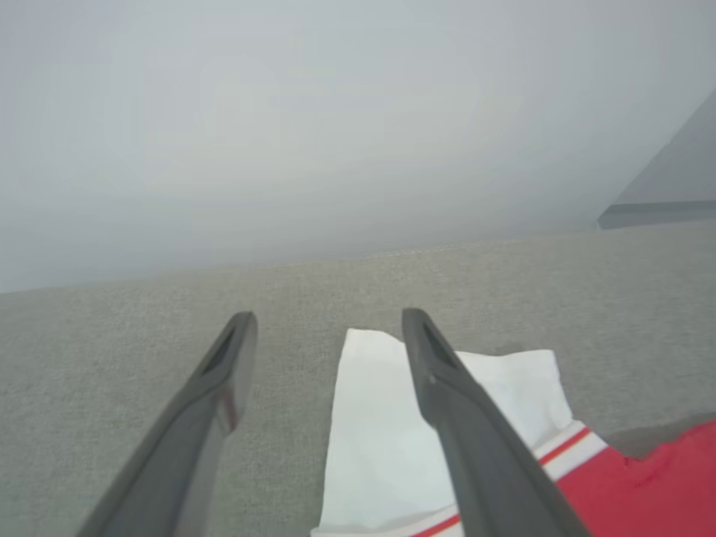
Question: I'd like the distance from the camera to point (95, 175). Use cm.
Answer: 39.8 cm

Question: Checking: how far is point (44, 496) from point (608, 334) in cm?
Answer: 39.7 cm

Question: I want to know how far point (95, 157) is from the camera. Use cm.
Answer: 37.7 cm

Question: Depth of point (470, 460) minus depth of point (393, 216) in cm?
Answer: -42.4 cm

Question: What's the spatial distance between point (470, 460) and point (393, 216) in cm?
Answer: 43.7 cm

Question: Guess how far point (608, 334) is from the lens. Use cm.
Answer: 29.1 cm

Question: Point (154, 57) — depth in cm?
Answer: 29.3 cm

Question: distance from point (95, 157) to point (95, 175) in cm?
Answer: 2.9 cm

